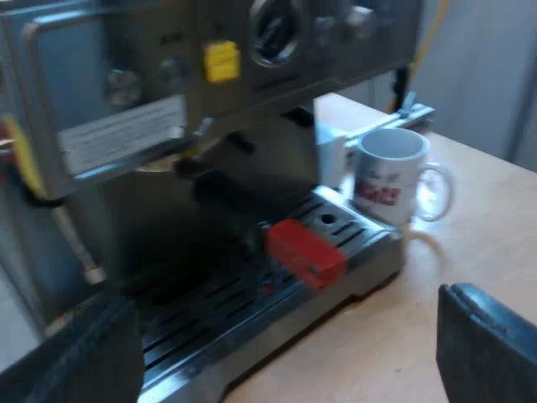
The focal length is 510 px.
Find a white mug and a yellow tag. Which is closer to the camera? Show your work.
White mug: at (389, 172), depth ≈ 56.3 cm
Yellow tag: at (221, 60), depth ≈ 29.9 cm
Compare the depths: 29.9 < 56.3
Answer: yellow tag
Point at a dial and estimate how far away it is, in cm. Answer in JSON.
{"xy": [273, 34], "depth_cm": 32.2}
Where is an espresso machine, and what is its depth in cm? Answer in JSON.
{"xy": [193, 101], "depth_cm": 29.9}
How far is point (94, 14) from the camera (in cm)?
24.0
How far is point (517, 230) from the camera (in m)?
0.60
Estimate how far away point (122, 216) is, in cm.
43.0
